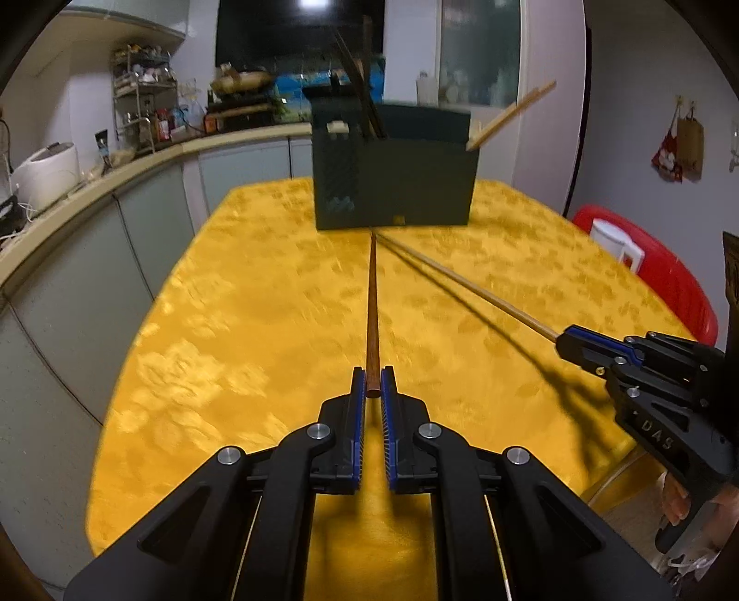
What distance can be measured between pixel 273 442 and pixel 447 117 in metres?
0.40

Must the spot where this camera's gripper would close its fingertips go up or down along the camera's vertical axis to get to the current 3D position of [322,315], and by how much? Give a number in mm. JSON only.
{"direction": "up", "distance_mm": 29}

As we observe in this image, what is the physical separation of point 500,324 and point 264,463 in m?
0.21

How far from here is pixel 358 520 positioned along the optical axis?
10.8 centimetres

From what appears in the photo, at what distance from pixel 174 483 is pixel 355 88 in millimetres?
357

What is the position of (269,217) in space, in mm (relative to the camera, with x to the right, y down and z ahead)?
(-147, -133, 390)

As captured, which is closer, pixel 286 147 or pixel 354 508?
pixel 354 508

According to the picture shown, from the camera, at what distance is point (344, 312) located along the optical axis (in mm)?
227

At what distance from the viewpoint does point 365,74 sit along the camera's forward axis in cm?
21.6

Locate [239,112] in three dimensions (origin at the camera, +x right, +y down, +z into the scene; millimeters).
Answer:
(-514, -771, 850)

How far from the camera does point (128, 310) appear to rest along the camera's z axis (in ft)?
1.83

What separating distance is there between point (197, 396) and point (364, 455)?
11.4 centimetres

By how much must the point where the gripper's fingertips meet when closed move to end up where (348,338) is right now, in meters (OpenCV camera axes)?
(-0.015, -0.012, 0.074)

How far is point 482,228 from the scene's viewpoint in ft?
1.24

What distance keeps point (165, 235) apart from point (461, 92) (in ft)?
4.60

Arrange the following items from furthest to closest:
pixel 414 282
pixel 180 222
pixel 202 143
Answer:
pixel 180 222, pixel 202 143, pixel 414 282

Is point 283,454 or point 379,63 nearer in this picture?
point 283,454

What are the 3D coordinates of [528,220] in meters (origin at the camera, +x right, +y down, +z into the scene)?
(0.280, -0.152, 0.428)

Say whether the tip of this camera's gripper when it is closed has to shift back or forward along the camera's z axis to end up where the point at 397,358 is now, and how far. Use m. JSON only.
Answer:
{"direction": "forward", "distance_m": 0.061}

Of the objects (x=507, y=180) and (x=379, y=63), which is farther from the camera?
(x=379, y=63)

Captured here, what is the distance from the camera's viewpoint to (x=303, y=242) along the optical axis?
0.32 m

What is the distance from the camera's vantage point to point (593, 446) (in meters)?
0.13

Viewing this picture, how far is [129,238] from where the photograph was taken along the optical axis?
0.56 metres

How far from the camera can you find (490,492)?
61mm

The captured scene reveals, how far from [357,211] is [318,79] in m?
1.37

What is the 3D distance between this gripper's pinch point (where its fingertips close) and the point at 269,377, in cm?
7.8

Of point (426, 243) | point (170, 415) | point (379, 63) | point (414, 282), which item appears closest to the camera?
point (170, 415)
